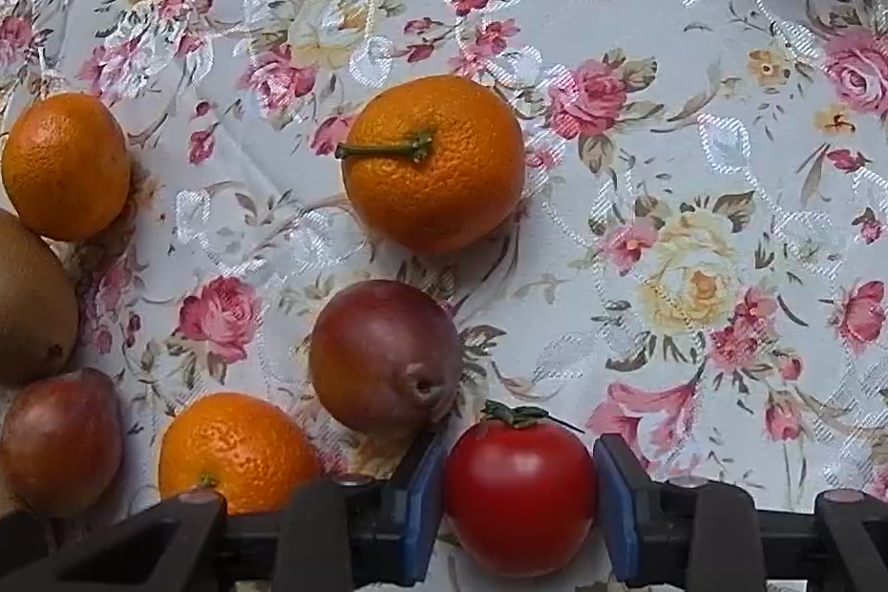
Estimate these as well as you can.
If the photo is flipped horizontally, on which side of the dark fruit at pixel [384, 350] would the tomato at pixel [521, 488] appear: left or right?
Left

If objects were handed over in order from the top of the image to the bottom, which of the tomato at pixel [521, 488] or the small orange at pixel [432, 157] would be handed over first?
The small orange

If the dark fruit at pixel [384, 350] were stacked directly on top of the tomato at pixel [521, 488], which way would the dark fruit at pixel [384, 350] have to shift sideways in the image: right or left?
Right

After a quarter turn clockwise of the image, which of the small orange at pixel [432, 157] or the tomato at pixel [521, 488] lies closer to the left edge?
The tomato

